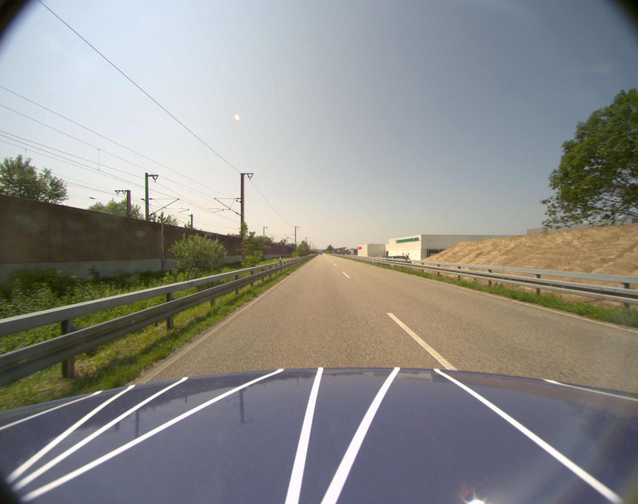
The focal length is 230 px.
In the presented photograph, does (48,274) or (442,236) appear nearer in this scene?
(48,274)

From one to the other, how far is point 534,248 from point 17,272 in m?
21.2

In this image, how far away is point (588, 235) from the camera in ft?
31.0

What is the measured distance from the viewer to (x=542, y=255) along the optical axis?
1032cm

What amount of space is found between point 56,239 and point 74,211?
4.43ft

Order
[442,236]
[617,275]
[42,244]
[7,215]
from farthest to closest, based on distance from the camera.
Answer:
[442,236]
[42,244]
[7,215]
[617,275]

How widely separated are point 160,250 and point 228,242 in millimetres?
10468

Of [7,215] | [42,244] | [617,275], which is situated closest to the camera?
[617,275]

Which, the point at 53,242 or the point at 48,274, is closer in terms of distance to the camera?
the point at 48,274

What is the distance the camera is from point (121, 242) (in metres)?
11.5

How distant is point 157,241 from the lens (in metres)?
14.0

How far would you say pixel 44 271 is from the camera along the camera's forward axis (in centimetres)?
833

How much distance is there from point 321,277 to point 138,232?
35.3ft

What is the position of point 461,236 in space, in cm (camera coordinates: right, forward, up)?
(4090, 6436, 440)

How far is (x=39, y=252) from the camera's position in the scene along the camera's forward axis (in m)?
8.23

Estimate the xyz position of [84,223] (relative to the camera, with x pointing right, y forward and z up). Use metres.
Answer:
(-10.00, 9.77, 1.21)

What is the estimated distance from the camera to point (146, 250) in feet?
43.2

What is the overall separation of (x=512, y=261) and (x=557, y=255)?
183 centimetres

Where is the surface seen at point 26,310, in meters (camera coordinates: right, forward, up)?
(-7.88, 6.14, -1.59)

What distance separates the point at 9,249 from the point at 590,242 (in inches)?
831

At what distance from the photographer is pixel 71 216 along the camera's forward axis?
30.4 ft

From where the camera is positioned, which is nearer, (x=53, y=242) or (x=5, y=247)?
(x=5, y=247)

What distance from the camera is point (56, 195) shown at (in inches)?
1330
